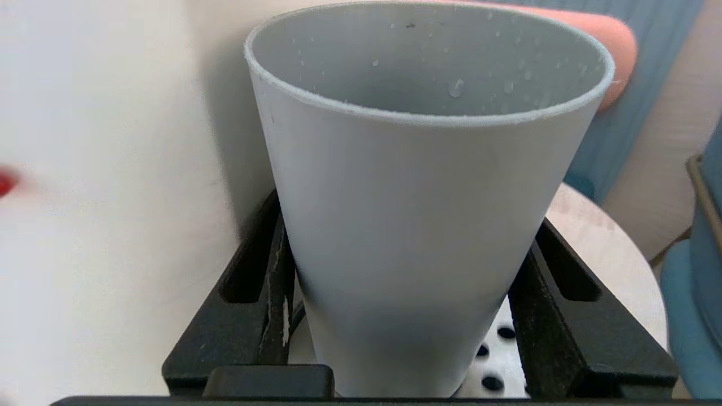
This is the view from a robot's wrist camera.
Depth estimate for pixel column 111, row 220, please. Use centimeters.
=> I'd estimate 10.4 centimeters.
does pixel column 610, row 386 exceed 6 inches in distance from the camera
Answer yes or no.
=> No
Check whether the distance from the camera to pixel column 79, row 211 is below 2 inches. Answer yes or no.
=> No
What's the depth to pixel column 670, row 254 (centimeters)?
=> Depth: 81.5 centimeters.
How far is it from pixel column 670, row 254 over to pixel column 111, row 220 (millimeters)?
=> Just about 1048 millimeters.
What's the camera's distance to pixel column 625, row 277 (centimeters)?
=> I'd estimate 26.0 centimeters.
